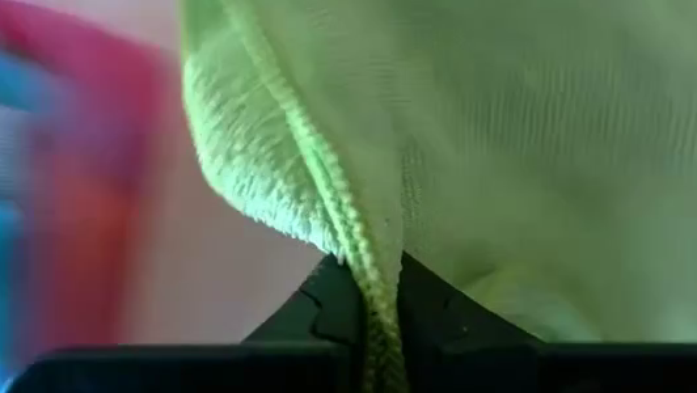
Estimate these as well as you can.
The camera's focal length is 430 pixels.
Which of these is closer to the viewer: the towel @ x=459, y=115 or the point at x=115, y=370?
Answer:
The point at x=115, y=370, it seems.
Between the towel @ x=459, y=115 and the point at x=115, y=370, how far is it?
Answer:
The distance is about 14.2 cm.
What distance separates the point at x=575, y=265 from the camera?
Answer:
Its depth is about 15.3 cm.
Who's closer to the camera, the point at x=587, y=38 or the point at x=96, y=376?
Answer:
the point at x=96, y=376
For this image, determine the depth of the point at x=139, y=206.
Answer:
Looks like 21.2 cm.
